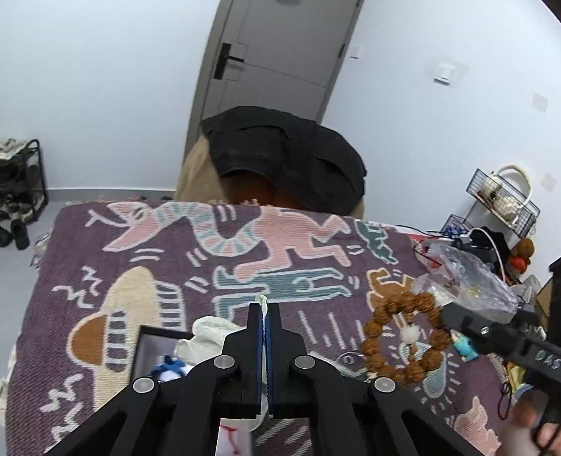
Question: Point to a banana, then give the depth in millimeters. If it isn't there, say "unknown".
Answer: unknown

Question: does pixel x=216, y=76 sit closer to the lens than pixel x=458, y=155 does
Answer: no

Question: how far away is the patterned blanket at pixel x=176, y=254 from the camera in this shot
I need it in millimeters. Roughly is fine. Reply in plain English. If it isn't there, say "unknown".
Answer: 358 mm from the camera.

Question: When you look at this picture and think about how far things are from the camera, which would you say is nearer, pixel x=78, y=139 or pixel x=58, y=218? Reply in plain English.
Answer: Going with pixel x=58, y=218.

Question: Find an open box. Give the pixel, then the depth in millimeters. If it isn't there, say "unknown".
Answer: x=153, y=355, 212 mm

